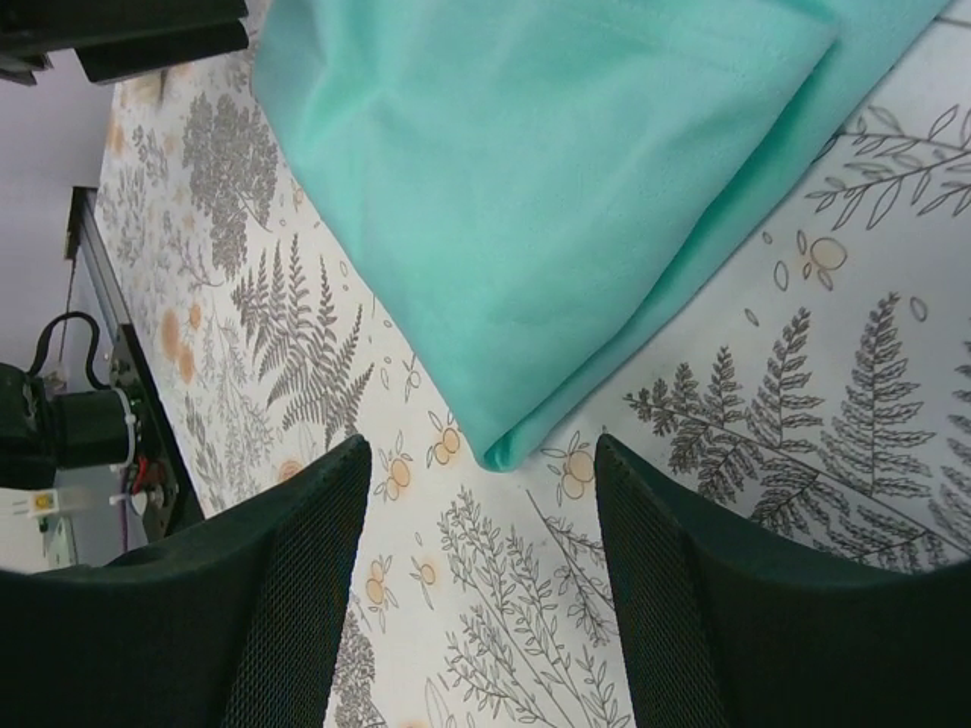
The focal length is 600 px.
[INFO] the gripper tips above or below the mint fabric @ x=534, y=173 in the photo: Below.
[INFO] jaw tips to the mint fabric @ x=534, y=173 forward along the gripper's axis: 6.9 cm.
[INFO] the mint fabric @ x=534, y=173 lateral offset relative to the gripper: Right: 1.5 cm.
